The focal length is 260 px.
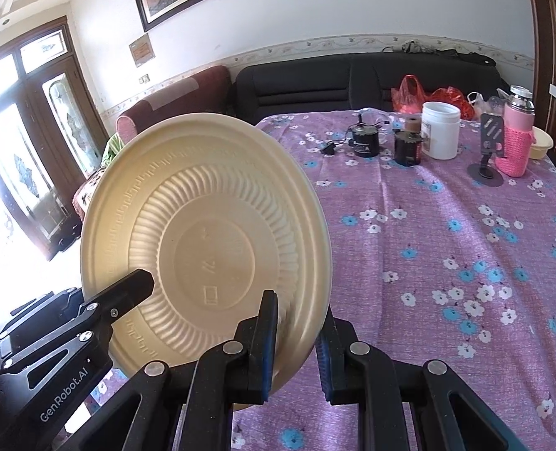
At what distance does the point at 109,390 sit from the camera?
0.226 m

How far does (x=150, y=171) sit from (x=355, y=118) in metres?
0.659

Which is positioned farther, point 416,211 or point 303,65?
point 303,65

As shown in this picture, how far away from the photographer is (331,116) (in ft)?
2.317

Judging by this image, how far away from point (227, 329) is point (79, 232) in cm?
301.3

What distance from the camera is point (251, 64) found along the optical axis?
167.9 cm

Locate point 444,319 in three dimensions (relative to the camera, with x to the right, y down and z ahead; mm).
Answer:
(184, 105, 226)

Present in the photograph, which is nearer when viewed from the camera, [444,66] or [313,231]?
[313,231]

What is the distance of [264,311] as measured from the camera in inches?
3.84

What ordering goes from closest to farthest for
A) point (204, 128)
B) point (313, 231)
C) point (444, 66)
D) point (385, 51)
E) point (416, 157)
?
1. point (313, 231)
2. point (204, 128)
3. point (416, 157)
4. point (444, 66)
5. point (385, 51)

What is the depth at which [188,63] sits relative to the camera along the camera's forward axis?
71.92 inches

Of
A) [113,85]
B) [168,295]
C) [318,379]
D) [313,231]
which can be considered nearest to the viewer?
[313,231]

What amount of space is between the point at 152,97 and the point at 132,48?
142.6 cm

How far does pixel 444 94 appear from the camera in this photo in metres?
0.919

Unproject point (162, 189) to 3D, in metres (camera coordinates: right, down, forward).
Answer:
(-0.070, -0.022, 0.144)

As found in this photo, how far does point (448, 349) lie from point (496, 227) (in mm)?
221

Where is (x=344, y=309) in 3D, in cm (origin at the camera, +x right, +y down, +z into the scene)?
(7.5, 9.5, 27.2)

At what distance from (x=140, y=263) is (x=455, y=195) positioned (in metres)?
0.422

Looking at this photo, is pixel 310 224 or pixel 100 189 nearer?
pixel 310 224

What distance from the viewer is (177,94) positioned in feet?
4.461

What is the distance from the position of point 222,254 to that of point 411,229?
0.293 m

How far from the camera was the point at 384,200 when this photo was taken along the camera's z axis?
38.7cm

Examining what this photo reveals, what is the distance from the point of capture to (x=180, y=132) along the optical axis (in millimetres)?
122
